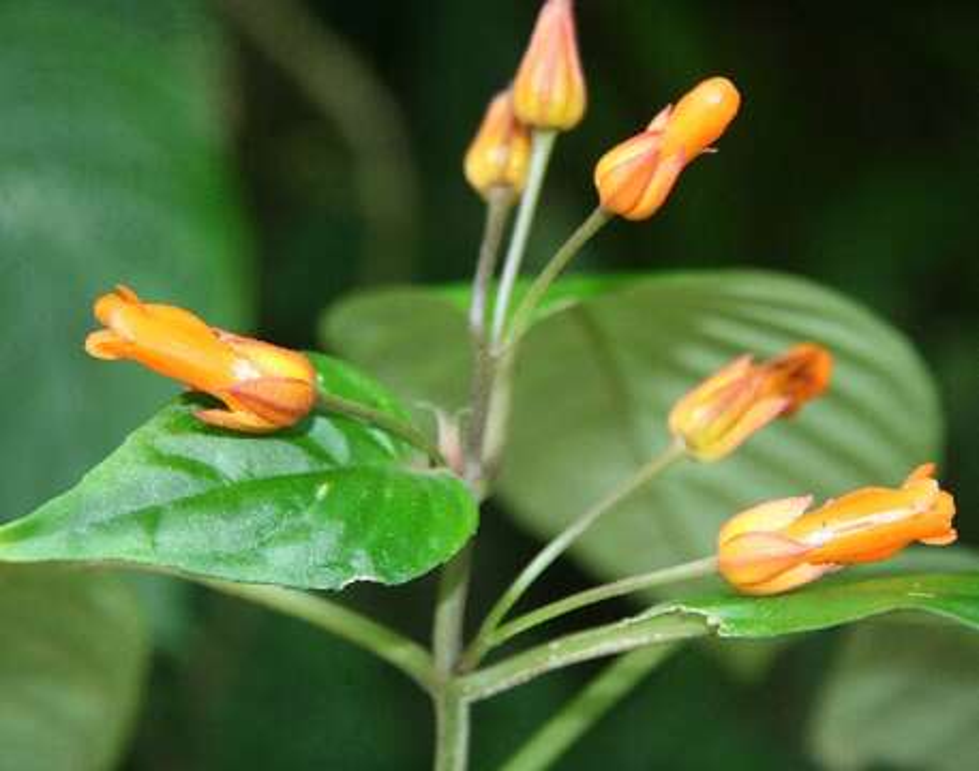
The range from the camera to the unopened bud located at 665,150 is 30.1 cm.
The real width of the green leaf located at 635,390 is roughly 4.0 cm.
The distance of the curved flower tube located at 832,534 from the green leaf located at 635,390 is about 11.4 cm.
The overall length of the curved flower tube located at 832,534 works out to 2.4 cm.
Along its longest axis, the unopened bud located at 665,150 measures 1.8 cm.
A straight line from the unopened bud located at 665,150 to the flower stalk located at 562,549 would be 4.3 cm long.
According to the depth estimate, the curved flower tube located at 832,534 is 28.8 cm from the camera.
